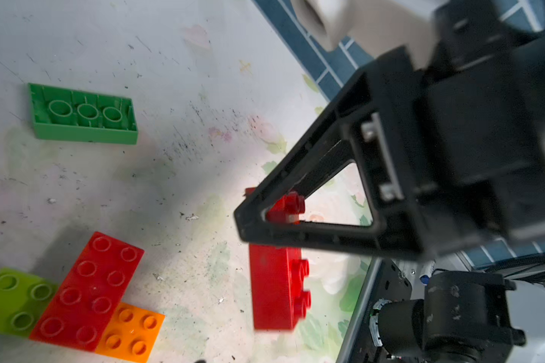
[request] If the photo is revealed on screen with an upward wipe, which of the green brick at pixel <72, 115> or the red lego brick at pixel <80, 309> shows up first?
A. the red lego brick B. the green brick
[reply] A.
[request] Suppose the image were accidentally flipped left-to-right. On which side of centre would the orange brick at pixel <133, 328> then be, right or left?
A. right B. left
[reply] A.
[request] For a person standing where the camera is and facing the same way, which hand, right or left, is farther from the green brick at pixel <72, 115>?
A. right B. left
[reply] A.
